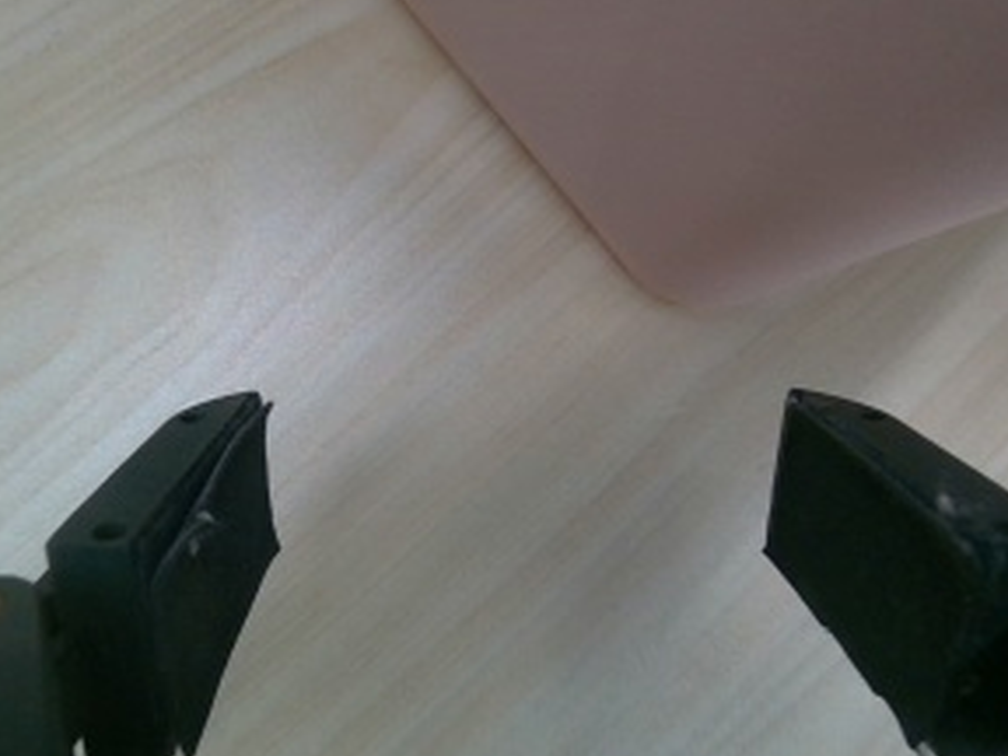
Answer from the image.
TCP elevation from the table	5.1 cm
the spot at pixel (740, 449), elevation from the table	0.0 cm
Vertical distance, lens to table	16.2 cm
